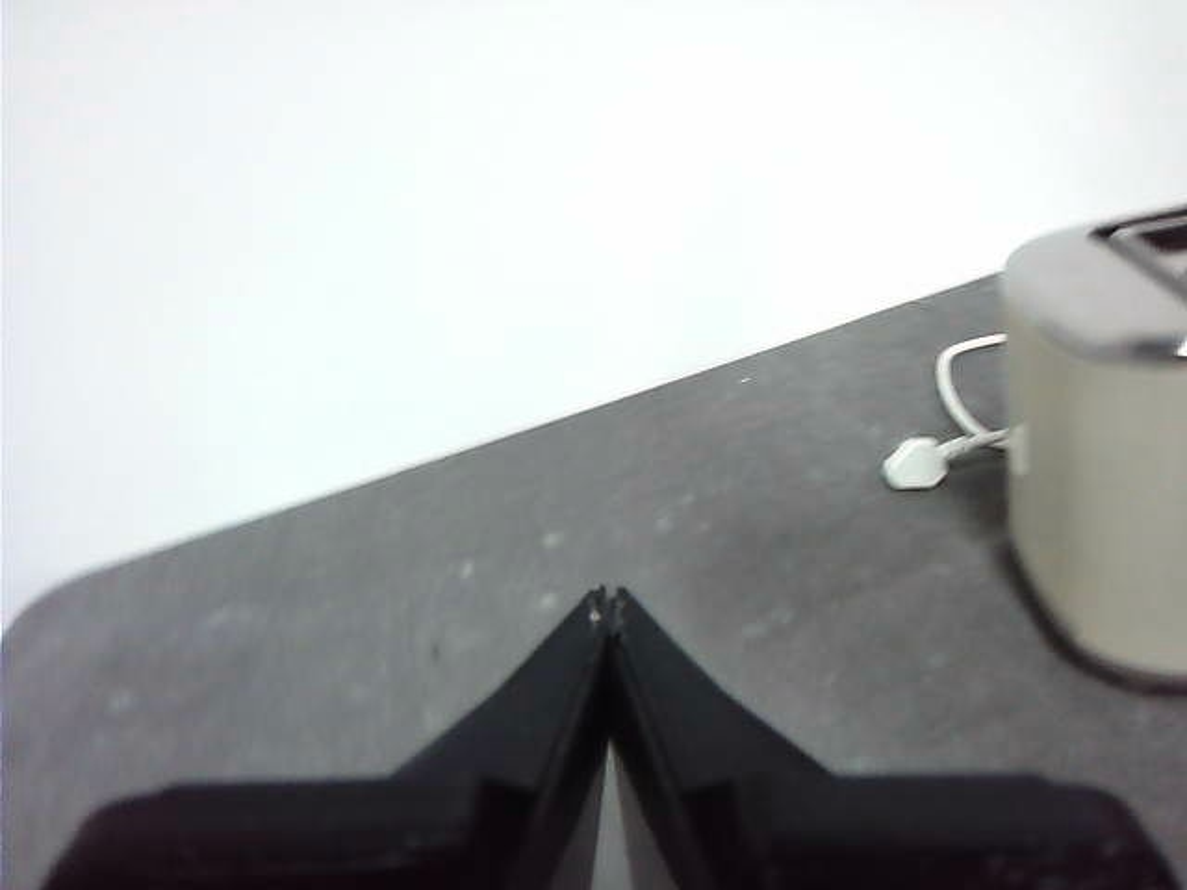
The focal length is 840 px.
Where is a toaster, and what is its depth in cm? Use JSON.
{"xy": [1095, 295], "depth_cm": 33.5}
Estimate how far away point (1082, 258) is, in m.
0.368
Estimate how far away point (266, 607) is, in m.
0.621
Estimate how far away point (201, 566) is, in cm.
69.7
